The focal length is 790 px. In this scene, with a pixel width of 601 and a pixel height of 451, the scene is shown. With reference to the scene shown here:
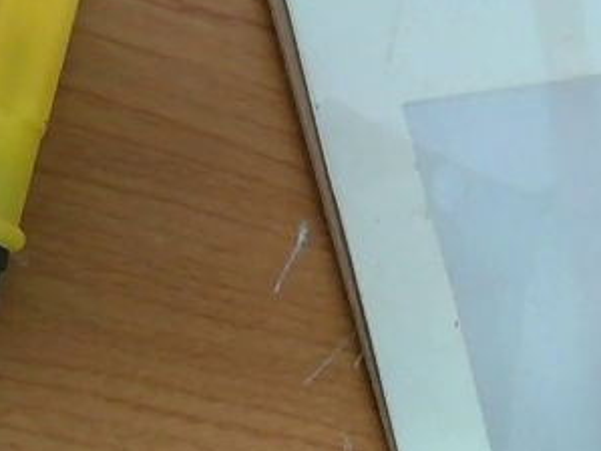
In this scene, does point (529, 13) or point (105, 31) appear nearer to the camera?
point (105, 31)

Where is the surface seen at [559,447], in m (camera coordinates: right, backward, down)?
(0.069, -0.208, 0.059)

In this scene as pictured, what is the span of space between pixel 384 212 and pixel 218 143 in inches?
1.80

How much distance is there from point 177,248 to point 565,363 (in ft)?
0.362

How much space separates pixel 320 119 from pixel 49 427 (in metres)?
0.096

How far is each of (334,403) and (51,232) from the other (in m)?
0.077

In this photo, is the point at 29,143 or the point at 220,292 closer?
the point at 29,143

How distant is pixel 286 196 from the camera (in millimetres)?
194

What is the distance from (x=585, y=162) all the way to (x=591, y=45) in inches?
1.47

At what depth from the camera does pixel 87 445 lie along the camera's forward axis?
0.168 meters

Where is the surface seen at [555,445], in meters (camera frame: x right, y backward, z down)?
(0.068, -0.207, 0.059)

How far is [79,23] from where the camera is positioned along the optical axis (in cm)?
18.2

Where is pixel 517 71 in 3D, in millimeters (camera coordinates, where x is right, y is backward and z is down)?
(62, -225, -44)

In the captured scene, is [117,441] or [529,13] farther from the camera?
[529,13]

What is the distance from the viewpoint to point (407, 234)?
0.663 ft

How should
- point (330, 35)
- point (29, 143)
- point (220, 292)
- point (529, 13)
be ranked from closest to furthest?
point (29, 143)
point (220, 292)
point (330, 35)
point (529, 13)

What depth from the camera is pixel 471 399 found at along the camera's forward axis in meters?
0.200

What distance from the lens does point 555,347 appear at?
0.699ft

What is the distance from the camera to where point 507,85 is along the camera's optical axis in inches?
8.76

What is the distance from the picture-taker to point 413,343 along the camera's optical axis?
0.197 metres

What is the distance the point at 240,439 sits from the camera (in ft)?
0.588

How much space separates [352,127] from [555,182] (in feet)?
0.209

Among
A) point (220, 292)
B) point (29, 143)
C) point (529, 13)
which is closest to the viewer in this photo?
point (29, 143)
